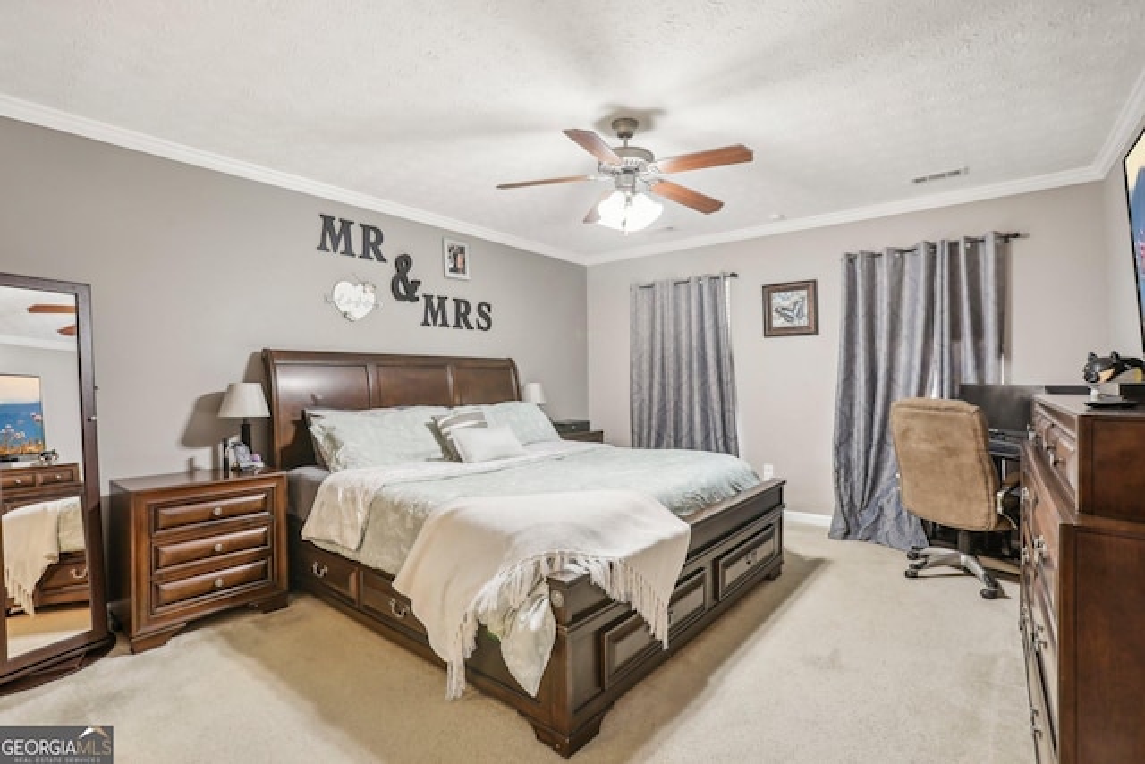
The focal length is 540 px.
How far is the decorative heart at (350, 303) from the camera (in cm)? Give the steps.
Edge pixels: (329, 299), (377, 299)
Physical span ≈ 34.8 cm
Apparent span = 377 - 329 = 48 px
Distance = focal length * physical span / apparent span = 540 * 34.8 / 48 = 391.5 cm
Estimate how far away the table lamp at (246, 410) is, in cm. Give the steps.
Edge pixels: (252, 382), (252, 451)
Physical span ≈ 39.4 cm
Apparent span = 451 - 382 = 69 px
Distance = focal length * physical span / apparent span = 540 * 39.4 / 69 = 308.3 cm
